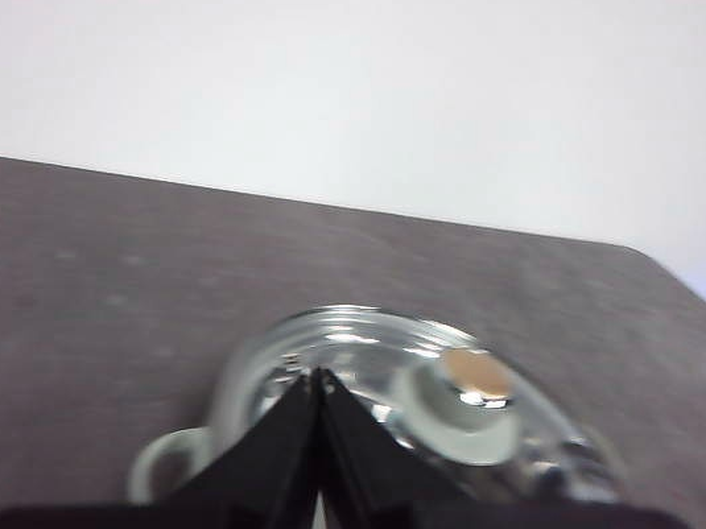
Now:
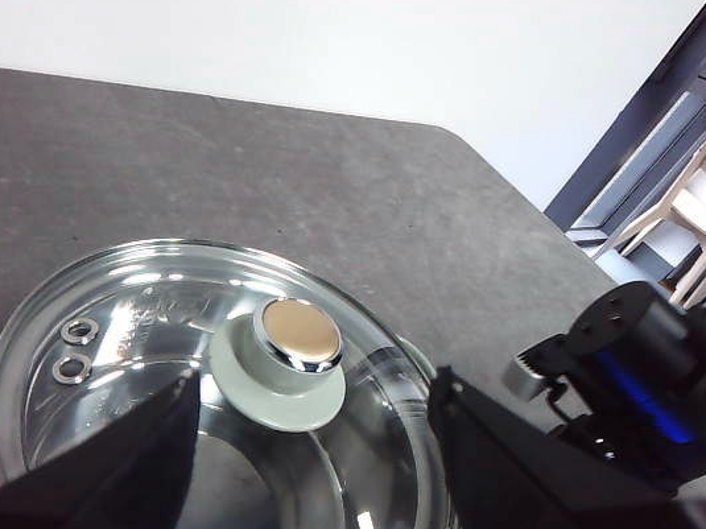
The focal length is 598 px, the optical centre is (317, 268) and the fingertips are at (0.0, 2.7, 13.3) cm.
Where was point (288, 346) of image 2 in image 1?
[462, 384]
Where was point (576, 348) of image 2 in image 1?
out of view
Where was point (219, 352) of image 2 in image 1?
[405, 393]
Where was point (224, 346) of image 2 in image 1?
[410, 388]
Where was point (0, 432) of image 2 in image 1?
[229, 431]
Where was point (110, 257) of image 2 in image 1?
[315, 316]
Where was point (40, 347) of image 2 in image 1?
[260, 376]
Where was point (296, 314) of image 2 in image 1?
[473, 362]
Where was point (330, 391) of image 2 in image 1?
[501, 433]
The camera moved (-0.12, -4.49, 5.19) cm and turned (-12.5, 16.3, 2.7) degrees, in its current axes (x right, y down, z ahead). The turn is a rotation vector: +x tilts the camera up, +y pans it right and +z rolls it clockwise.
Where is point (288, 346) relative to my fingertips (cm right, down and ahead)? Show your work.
In image 1: (462, 384)
Lens distortion: small
Corrected for the turn = (462, 384) rotated by (12.5, -16.3, -2.7) degrees = (290, 247)
Parallax in y = 247 − 346 = -99 px
Pixels from centre = 247 − 268 = -21 px
Depth = (focal length × move down − pixels from centre × move ahead) ÷ parallax = (598 × (-4.49) − (-21) × 5.19) ÷ (-99) = (-2685.02 − (-108.99)) ÷ (-99) = -2576.03 ÷ (-99) = 26.0 cm
Right of the camera = (x − centre x) × depth ÷ focal length = (288 − 317) × 26.0 ÷ 598 = -1.3 cm
Down from the camera = (y − centre y) × depth ÷ focal length = (346 − 268) × 26.0 ÷ 598 = 3.4 cm
From the fingertips = (right, down, depth) − fingertips = (-1.3, 3.4, 26.0) − (0.0, 2.7, 13.3) = (-1.3, 0.7, 12.7) cm
Between the fingers? no
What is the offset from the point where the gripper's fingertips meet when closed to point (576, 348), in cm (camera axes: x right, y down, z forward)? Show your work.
In image 1: out of view, so can't triangulate
Depth by eye ≈ 34.9 cm
Right of the camera = (x − centre x) × depth ÷ focal length = (576 − 317) × 34.9 ÷ 598 = 15.1 cm
Down from the camera = (y − centre y) × depth ÷ focal length = (348 − 268) × 34.9 ÷ 598 = 4.7 cm
From the fingertips = (right, down, depth) − fingertips = (15.1, 4.7, 34.9) − (0.0, 2.7, 13.3) = (15.1, 2.0, 21.6) cm
Between the fingers? no
